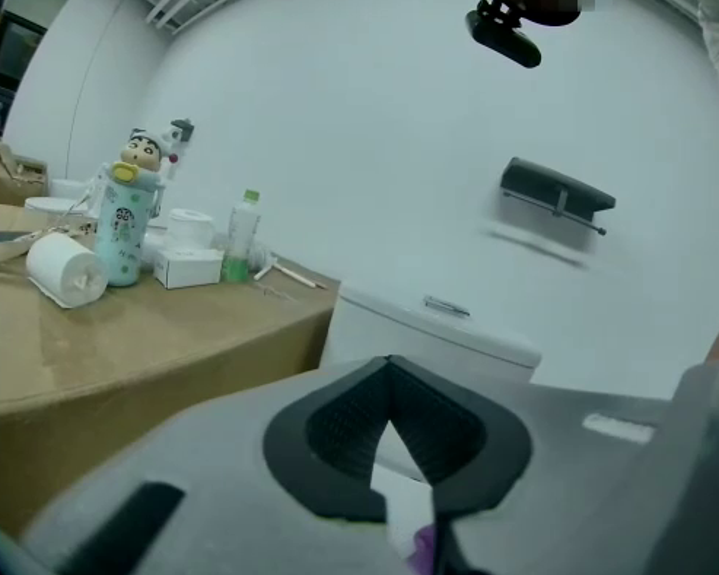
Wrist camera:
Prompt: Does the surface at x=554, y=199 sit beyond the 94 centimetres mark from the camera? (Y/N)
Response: N.

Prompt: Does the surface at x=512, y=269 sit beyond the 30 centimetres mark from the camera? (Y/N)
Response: Y.

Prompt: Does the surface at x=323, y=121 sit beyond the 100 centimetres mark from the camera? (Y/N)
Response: N.

